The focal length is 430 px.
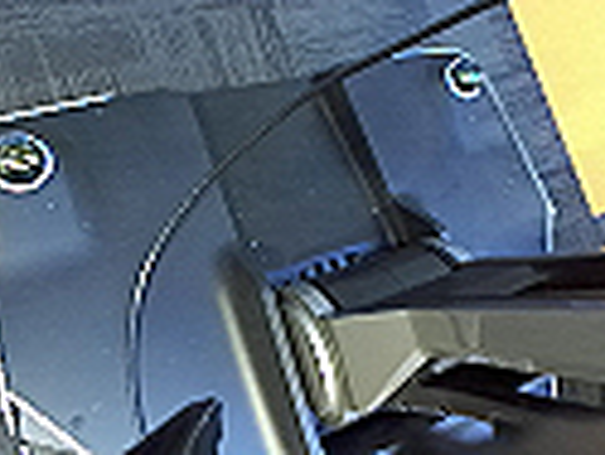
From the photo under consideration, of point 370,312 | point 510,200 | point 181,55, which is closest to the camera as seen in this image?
point 370,312

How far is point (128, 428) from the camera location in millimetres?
347

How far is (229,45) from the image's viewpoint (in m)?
0.78

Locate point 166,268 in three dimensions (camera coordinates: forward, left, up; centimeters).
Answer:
(39.8, 12.7, -3.9)

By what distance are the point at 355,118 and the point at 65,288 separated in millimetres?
366

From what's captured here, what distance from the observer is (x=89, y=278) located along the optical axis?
1.215 feet

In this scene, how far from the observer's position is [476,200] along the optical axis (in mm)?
556

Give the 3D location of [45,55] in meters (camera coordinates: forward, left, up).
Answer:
(0.648, 0.397, 0.266)

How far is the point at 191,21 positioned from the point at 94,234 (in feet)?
1.72

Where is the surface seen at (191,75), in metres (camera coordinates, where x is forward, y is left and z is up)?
(0.738, 0.192, 0.262)

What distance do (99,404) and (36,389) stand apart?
0.05 metres

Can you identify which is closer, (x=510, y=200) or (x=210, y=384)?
(x=210, y=384)

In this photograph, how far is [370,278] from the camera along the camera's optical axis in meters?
0.38

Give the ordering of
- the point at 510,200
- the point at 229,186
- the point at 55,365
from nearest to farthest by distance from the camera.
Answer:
1. the point at 55,365
2. the point at 229,186
3. the point at 510,200

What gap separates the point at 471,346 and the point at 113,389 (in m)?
0.28

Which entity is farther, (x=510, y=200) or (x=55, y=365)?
(x=510, y=200)

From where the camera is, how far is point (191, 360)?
38.0 centimetres

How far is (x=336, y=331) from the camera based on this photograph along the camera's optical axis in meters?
0.32

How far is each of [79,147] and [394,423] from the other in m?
0.41

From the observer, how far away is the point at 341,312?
1.086ft

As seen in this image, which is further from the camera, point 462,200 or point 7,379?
point 462,200

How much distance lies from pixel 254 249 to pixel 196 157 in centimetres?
11.3

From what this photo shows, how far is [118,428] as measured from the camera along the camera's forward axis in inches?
13.55
